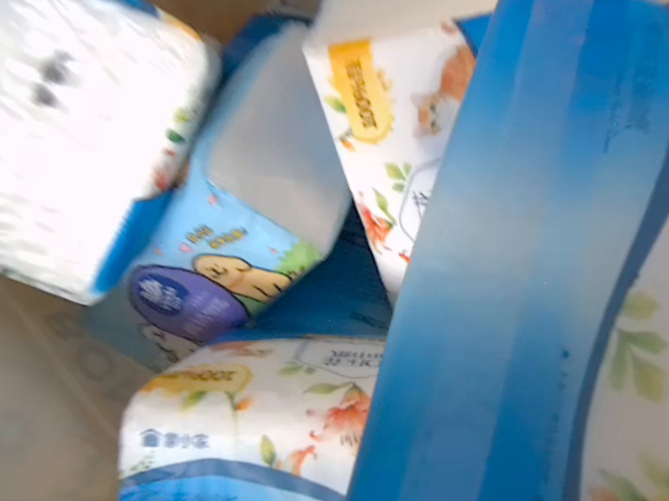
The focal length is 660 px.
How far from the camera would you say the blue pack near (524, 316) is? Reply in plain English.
The range from the camera to the blue pack near (524, 316) is 12.4 cm.
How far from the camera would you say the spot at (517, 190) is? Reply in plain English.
The range from the camera to the spot at (517, 190) is 13.6 cm.
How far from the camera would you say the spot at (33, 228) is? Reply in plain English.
The range from the camera to the spot at (33, 228) is 25.3 cm.
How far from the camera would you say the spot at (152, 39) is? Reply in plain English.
The range from the camera to the spot at (152, 39) is 24.4 cm.
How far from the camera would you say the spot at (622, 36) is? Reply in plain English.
The range from the camera to the spot at (622, 36) is 14.6 cm.
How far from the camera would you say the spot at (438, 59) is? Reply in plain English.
The range from the camera to the spot at (438, 59) is 22.0 cm.
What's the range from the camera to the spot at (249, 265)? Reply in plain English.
Seen from the camera, the spot at (249, 265) lies at a depth of 26.4 cm.
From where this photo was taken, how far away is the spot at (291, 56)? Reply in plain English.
Looking through the camera, the spot at (291, 56) is about 26.6 cm away.
